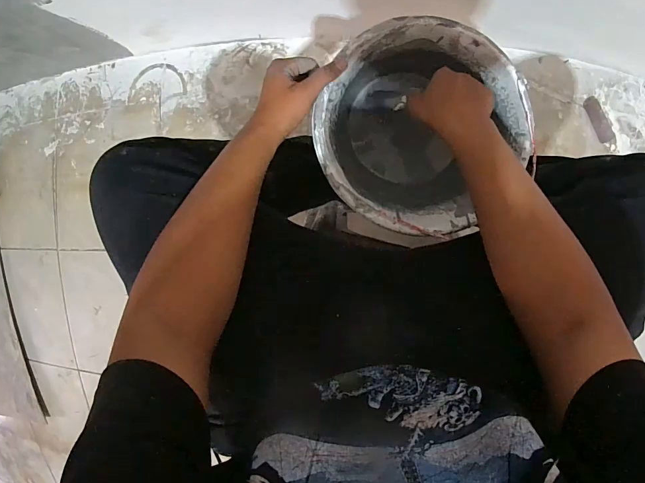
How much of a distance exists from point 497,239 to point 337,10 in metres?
0.653

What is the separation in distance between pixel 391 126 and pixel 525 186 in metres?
0.353

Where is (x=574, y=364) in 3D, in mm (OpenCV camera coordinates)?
(212, 106, 286)

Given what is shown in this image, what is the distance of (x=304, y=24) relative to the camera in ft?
2.777

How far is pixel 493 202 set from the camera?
0.375 metres

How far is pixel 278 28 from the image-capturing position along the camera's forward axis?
2.855ft

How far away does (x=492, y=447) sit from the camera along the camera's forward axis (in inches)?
9.51

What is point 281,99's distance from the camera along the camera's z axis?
0.440 metres

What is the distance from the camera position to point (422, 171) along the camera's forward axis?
0.663m

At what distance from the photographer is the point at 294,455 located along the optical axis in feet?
0.846

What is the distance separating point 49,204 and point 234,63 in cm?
70.5

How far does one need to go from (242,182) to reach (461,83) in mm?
276

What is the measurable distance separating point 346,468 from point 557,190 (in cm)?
42.3

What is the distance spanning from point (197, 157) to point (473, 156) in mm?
330

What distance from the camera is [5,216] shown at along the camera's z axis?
1.063 m

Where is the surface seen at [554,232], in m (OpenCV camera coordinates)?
(0.216, -0.009, 0.338)

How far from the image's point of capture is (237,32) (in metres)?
0.900

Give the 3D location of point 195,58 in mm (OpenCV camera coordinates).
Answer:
(-345, -476, 957)
